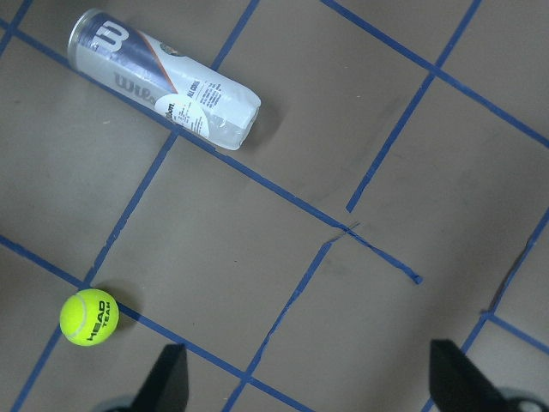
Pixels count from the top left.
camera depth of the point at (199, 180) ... 52 centimetres
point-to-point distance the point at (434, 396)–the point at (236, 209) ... 40 centimetres
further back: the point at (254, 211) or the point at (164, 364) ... The point at (254, 211)
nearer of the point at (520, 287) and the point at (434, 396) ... The point at (434, 396)
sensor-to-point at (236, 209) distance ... 52 centimetres
